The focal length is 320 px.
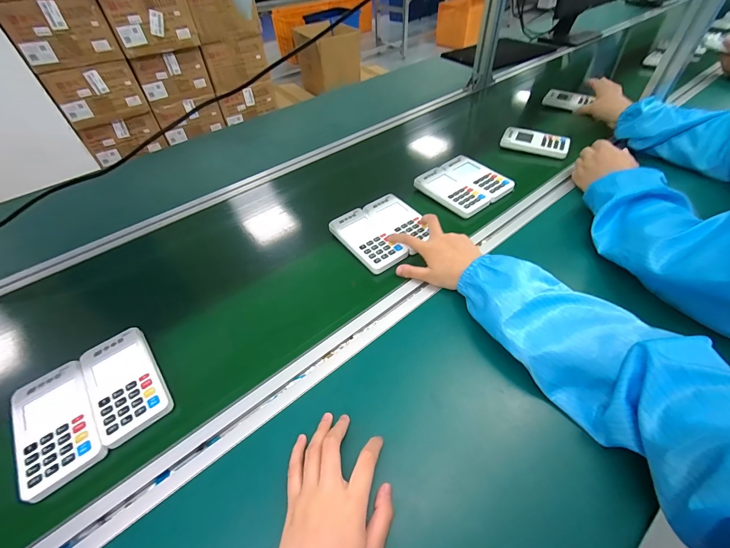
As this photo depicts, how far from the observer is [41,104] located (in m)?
1.45

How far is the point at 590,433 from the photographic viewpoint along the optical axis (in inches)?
12.90

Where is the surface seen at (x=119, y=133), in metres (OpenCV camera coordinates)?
(-1.040, -0.598, 1.358)

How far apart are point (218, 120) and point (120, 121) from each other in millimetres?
391

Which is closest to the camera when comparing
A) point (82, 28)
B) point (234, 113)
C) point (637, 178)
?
point (637, 178)

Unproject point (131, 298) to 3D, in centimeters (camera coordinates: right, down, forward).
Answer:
(-146.7, 15.5, 201.5)

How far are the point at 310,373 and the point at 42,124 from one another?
6.306 feet

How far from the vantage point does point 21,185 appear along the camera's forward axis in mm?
1357

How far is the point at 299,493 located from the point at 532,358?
270 mm

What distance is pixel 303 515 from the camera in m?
0.27

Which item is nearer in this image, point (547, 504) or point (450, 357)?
point (547, 504)

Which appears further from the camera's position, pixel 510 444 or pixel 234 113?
pixel 234 113

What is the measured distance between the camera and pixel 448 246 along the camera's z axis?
0.45m

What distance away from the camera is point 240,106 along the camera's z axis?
61.65 inches

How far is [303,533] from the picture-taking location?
25.9 centimetres

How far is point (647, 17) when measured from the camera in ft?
5.16

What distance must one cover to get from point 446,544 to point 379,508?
0.13m

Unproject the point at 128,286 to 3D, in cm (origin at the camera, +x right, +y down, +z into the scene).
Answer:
(-145.4, 7.6, 196.8)

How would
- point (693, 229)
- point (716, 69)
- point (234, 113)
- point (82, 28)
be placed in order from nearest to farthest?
point (693, 229) < point (716, 69) < point (82, 28) < point (234, 113)

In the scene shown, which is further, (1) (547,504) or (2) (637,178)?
(2) (637,178)

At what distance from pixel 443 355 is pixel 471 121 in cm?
88.7

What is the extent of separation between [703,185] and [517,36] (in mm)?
1028

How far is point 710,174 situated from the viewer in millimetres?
601
